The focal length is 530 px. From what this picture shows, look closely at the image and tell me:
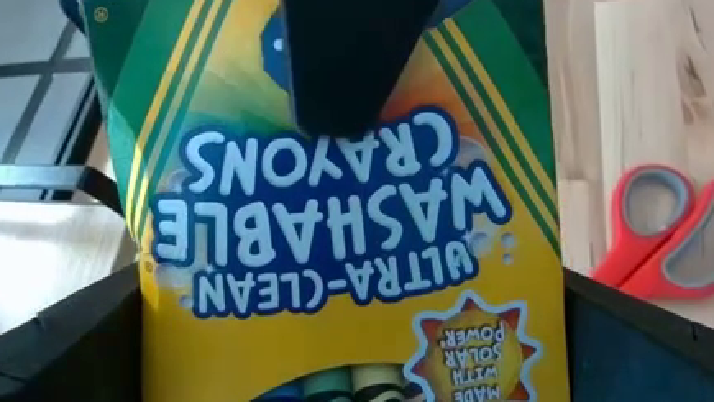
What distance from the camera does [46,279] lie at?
223mm

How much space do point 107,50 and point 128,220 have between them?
0.085 ft

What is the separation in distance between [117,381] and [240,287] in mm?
22

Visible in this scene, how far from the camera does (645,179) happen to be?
32.7 centimetres

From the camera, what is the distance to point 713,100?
0.34 metres

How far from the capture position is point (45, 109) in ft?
6.32

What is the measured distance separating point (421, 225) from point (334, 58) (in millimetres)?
28

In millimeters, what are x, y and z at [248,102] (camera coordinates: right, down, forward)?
(-16, -15, 78)

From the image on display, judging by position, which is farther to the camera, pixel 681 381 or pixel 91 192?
pixel 91 192

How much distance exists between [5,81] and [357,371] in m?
2.55

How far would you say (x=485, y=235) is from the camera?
0.08m

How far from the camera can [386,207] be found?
3.19 inches

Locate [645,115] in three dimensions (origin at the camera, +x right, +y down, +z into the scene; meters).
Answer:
(0.179, -0.053, 0.345)

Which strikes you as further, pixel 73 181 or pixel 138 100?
pixel 73 181

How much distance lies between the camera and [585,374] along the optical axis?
0.286 ft

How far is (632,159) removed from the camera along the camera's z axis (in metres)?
0.34

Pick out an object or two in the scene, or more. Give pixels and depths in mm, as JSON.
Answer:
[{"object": "crayon box", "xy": [343, 230], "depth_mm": 81}]
